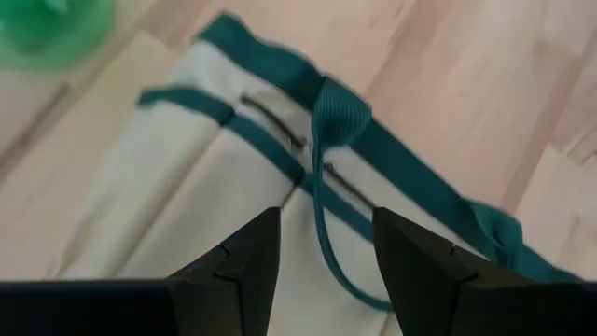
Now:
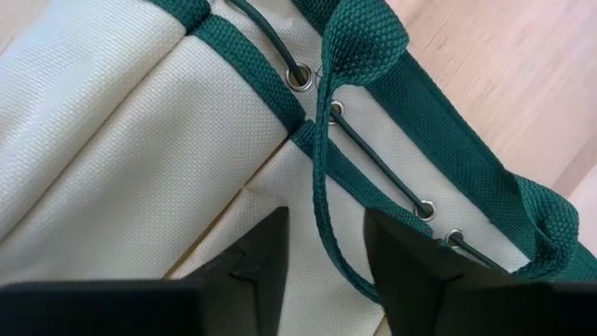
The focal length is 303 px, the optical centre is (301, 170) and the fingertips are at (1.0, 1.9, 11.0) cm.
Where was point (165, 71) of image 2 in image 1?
[208, 152]
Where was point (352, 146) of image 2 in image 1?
[343, 187]
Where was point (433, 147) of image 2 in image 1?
[404, 184]
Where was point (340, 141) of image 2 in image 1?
[333, 185]
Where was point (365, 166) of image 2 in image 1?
[354, 201]
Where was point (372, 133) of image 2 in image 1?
[357, 178]
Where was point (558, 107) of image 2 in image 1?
[489, 145]
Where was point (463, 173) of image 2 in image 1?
[429, 201]
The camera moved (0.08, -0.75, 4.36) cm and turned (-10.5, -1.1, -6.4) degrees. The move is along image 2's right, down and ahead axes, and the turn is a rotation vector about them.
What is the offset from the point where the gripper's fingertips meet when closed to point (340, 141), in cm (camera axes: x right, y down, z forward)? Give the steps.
In image 1: (333, 185)
Lens distortion: small
Without the rotation = (333, 185) rotated by (10.5, 1.1, 6.4) degrees = (340, 133)
Disparity in y = 133 - 141 = -8 px, too small to triangulate
Depth ≈ 13.1 cm
Right of the camera = (x - centre x) · depth / focal length = (340 - 301) · 13.1 / 303 = 1.7 cm
Down from the camera = (y - centre y) · depth / focal length = (141 - 170) · 13.1 / 303 = -1.3 cm
Offset = (right, down, depth) - fingertips = (1.7, -1.3, 13.1) - (1.0, 1.9, 11.0) = (0.7, -3.2, 2.1) cm
Is that point where the fingertips would close? no
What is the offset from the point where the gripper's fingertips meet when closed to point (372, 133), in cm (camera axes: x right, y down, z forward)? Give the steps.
In image 1: (357, 178)
Lens distortion: small
Without the rotation = (357, 178) rotated by (10.5, 1.1, 6.4) degrees = (366, 129)
Disparity in x = 366 - 372 = -6 px, too small to triangulate
Depth ≈ 13.5 cm
Right of the camera = (x - centre x) · depth / focal length = (372 - 301) · 13.5 / 303 = 3.2 cm
Down from the camera = (y - centre y) · depth / focal length = (133 - 170) · 13.5 / 303 = -1.6 cm
Offset = (right, down, depth) - fingertips = (3.2, -1.6, 13.5) - (1.0, 1.9, 11.0) = (2.2, -3.5, 2.5) cm
Is that point where the fingertips would close? no
